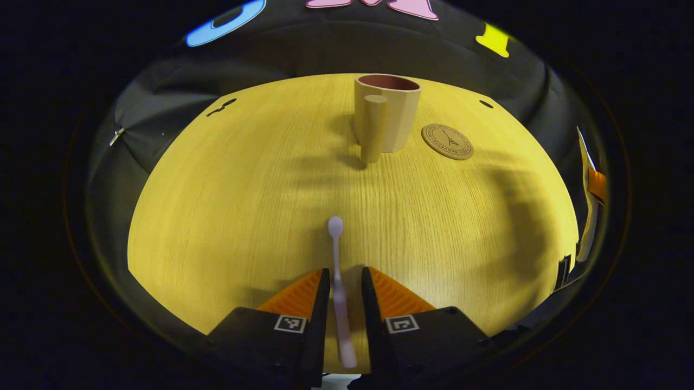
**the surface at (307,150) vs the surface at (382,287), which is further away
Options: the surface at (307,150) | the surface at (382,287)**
the surface at (307,150)

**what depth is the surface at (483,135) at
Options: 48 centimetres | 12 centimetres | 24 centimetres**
24 centimetres

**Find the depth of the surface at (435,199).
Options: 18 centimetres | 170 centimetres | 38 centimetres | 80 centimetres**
18 centimetres

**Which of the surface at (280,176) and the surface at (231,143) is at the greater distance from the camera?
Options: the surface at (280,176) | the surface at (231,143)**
the surface at (231,143)

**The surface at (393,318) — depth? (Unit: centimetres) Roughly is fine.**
7 centimetres.

